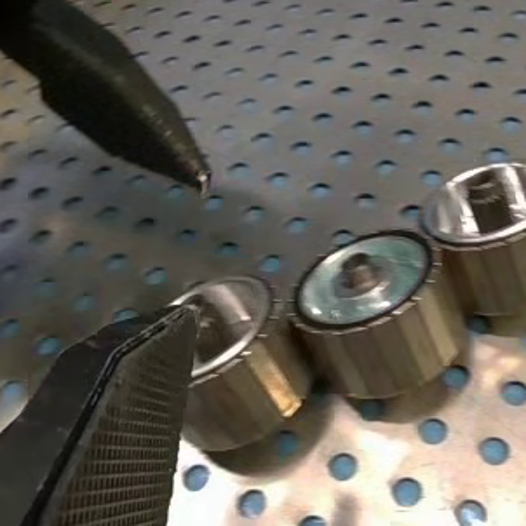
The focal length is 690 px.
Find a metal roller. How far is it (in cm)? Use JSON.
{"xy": [375, 307], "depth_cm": 14.6}
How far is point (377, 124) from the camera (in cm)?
22.4
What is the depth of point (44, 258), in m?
0.209
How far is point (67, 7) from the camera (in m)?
0.161
